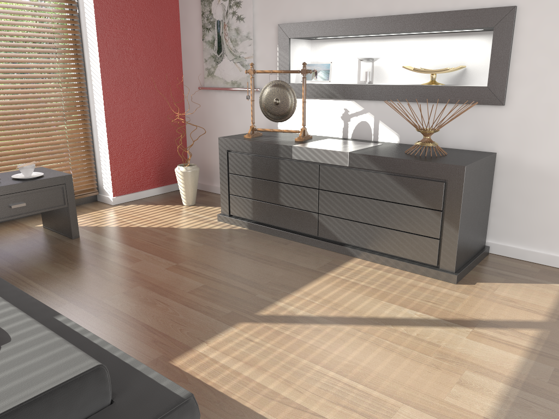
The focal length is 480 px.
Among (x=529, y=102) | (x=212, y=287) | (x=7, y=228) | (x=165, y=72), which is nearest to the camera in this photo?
(x=212, y=287)

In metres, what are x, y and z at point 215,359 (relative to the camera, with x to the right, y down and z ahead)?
(-0.24, 0.57, 1.83)

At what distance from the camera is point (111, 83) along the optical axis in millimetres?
3753

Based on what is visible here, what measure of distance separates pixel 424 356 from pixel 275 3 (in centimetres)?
269

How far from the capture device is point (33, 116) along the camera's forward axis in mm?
3513

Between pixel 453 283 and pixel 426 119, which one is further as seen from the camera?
pixel 426 119

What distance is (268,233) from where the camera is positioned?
322 cm

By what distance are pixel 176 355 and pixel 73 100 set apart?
261 cm

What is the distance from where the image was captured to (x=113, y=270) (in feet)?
8.70

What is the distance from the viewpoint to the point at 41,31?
3.44m

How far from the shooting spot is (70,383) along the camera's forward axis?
1.21 metres

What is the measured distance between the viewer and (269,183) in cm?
314

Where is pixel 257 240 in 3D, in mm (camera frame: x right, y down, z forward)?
(-139, 198, 3112)

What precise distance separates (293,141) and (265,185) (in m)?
0.34

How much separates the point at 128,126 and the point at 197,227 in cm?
117

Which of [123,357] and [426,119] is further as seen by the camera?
[426,119]

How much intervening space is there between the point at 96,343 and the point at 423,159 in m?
1.77

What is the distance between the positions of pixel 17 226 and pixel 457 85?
3.08m

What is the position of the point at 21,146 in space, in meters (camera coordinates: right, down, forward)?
(-1.86, -0.45, 3.49)

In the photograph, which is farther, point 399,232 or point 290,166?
point 290,166

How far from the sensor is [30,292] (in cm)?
239

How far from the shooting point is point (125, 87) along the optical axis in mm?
3855

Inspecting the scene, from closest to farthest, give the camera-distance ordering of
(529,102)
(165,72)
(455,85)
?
(529,102) → (455,85) → (165,72)
